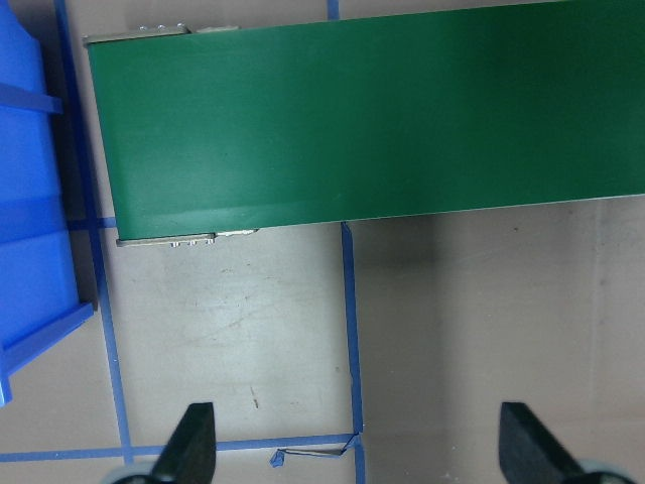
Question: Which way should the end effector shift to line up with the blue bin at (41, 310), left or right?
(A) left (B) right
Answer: A

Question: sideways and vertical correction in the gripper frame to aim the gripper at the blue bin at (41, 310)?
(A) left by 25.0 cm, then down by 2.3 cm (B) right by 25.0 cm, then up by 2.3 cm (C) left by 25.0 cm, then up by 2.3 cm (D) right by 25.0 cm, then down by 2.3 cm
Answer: A

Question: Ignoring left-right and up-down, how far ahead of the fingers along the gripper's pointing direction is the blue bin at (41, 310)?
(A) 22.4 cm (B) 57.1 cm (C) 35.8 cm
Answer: A

